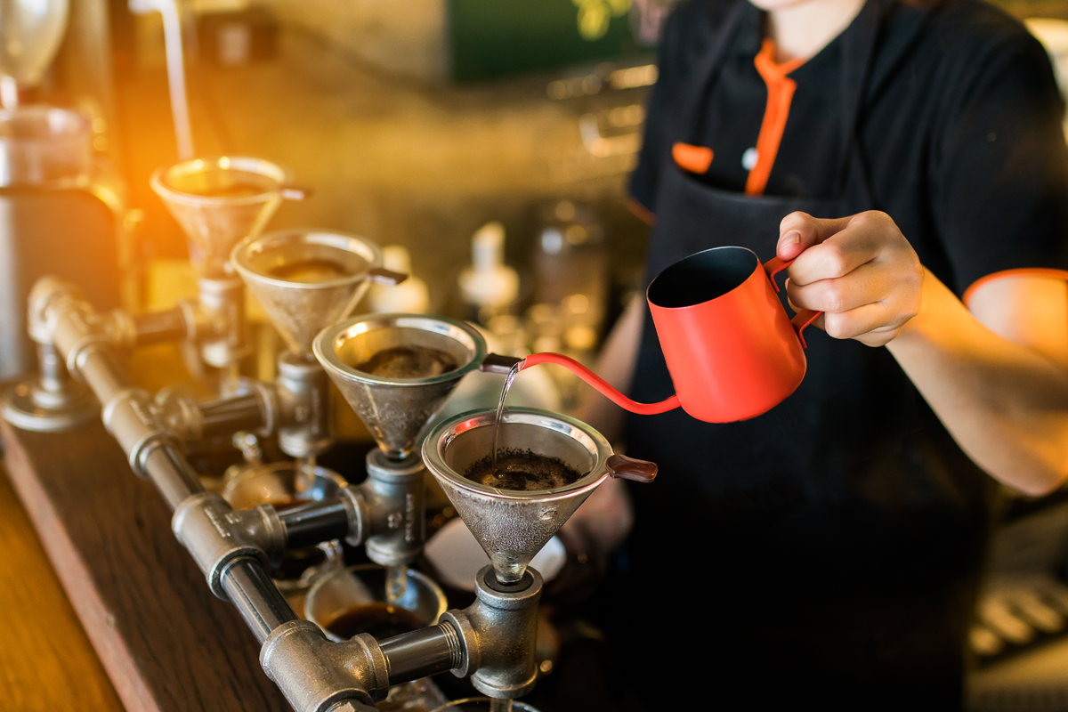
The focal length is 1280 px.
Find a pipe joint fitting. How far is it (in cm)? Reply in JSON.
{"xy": [498, 637], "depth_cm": 78.0}
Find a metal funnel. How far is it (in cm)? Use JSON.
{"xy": [514, 508], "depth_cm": 70.8}
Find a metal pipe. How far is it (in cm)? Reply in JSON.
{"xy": [255, 598], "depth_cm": 80.9}
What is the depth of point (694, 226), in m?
1.208
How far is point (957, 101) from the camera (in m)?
1.031
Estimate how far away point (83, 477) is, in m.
1.068
